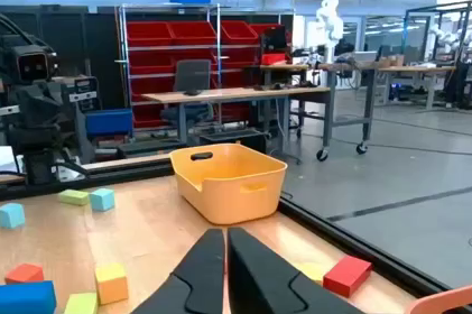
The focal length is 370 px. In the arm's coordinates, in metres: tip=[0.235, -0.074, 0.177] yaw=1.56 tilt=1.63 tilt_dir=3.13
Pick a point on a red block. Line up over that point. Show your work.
Red block: pixel (346, 276)
Spot straight below the gripper: below the image
Offset right in the image ≈ 0.147 m
Offset up in the image ≈ 0.244 m
Image right, in the arm's axes = (cos(yaw), sin(yaw)) = (cos(1.56), sin(1.56)) = (0.011, 1.000)
Image up, in the arm's axes = (-sin(yaw), cos(yaw)) = (-1.000, 0.011)
Move = offset right · image right + offset up · image up = 0.147 · (0.011, 1.000) + 0.244 · (-1.000, 0.011) = (-0.242, 0.150) m
Goal = tip + move = (0.235, -0.074) + (-0.242, 0.150) = (-0.007, 0.076) m
Length of the move = √((-0.242)² + 0.150²) = 0.285 m
Lined up to begin with (within 0.02 m)? 0.285 ≥ 0.02, so no
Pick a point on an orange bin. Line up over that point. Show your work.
Orange bin: pixel (244, 193)
Spot straight below the gripper: below the image
Offset right in the image ≈ 0.063 m
Offset up in the image ≈ 0.403 m
Image right, in the arm's axes = (cos(yaw), sin(yaw)) = (cos(1.56), sin(1.56)) = (0.011, 1.000)
Image up, in the arm's axes = (-sin(yaw), cos(yaw)) = (-1.000, 0.011)
Move = offset right · image right + offset up · image up = 0.063 · (0.011, 1.000) + 0.403 · (-1.000, 0.011) = (-0.402, 0.067) m
Goal = tip + move = (0.235, -0.074) + (-0.402, 0.067) = (-0.167, -0.007) m
Length of the move = √((-0.402)² + 0.067²) = 0.408 m
Lined up to begin with (within 0.02 m)? 0.408 ≥ 0.02, so no
